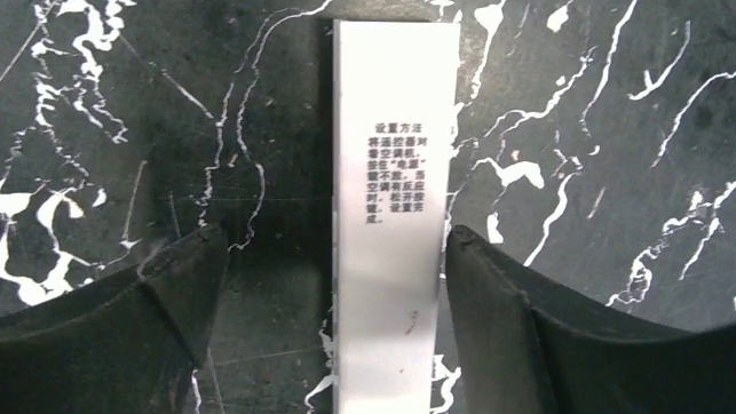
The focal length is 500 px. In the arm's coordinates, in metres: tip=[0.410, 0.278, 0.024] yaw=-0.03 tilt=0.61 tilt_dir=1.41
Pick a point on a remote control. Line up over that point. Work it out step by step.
Remote control: at (393, 241)
Spot straight below the gripper: (331, 236)
Gap right in the image ≈ 0.015 m
Gap up in the image ≈ 0.004 m
Image right, in the arm's axes = (cos(yaw), sin(yaw)) = (cos(-0.03), sin(-0.03)) = (1.000, -0.030)
Image up, in the arm's axes = (-sin(yaw), cos(yaw)) = (0.030, 1.000)
Move = gap right * image right + gap up * image up = 0.015 * (1.000, -0.030) + 0.004 * (0.030, 1.000) = (0.015, 0.004) m
Target = tip + move = (0.410, 0.278) + (0.015, 0.004) = (0.425, 0.282) m
Length of the move = sqrt(0.015^2 + 0.004^2) = 0.016 m
Lined up before the move (within 0.02 m)? 0.016 < 0.02, so yes
